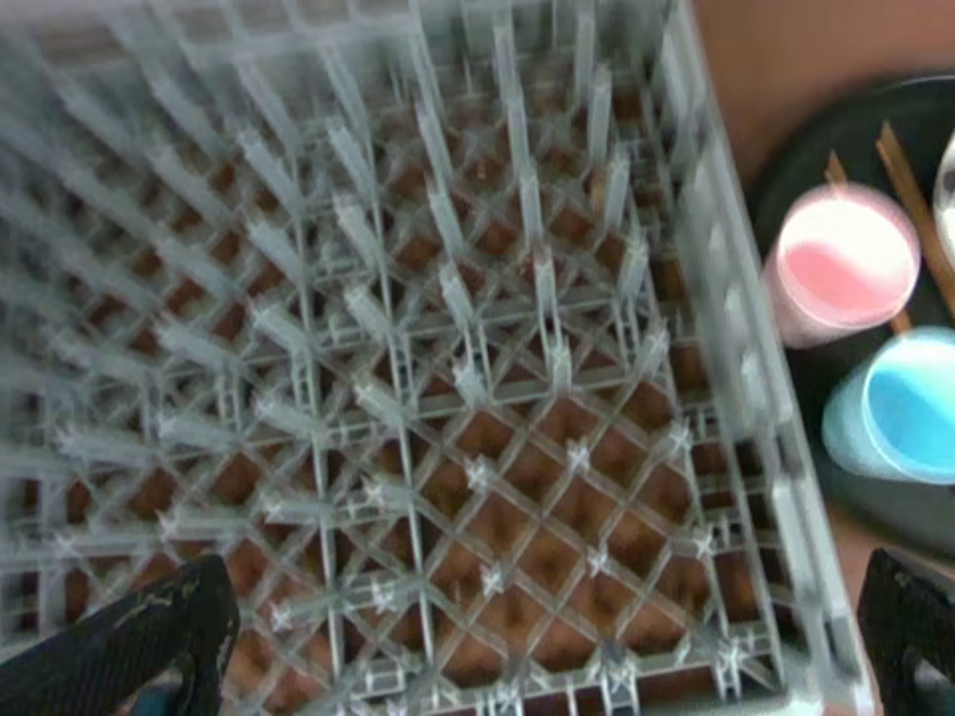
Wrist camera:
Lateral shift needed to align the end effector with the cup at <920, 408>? Right 22.0 cm.
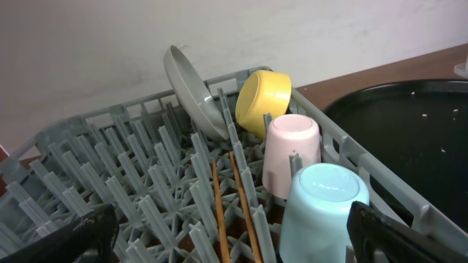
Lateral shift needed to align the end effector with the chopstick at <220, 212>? Left 1.7 cm.
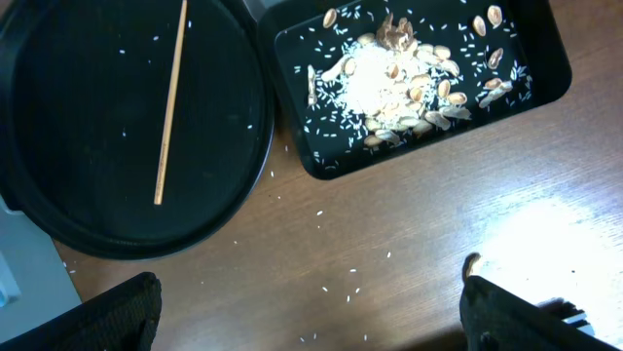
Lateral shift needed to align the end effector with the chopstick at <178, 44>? Left 15.7 cm.
